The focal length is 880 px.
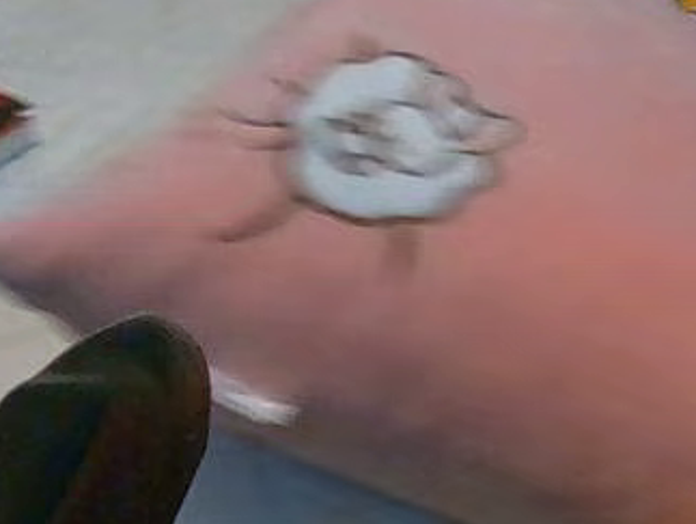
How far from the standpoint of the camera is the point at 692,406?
0.242 metres

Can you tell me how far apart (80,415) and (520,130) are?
0.789 ft

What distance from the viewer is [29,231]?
26.7 centimetres

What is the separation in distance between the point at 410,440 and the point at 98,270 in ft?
0.340

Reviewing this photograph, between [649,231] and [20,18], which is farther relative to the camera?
[20,18]

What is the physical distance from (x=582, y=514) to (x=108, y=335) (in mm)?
187

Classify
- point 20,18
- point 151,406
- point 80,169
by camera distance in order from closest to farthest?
point 151,406, point 80,169, point 20,18

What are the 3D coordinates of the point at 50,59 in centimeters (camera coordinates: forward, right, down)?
(59.7, -19.4, -13.2)

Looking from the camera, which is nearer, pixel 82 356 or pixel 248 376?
pixel 82 356

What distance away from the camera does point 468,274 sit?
25.3 centimetres

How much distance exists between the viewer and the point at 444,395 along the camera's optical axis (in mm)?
247

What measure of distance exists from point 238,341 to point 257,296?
0.014 meters

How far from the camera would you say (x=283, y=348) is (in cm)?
25.4

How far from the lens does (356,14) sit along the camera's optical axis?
1.149 ft

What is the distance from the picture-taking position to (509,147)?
11.32 inches

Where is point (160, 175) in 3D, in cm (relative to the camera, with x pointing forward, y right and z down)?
(27.6, -5.7, -2.6)

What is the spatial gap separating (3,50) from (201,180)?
0.384m

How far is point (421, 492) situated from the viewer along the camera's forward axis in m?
0.261

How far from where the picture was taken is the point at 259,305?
0.837 ft

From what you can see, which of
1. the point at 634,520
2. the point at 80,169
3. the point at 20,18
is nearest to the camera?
the point at 634,520

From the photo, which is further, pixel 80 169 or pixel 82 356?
pixel 80 169

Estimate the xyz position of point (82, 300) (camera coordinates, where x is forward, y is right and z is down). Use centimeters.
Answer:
(26.6, -7.8, 1.2)

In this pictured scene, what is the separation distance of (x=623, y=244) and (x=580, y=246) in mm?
15
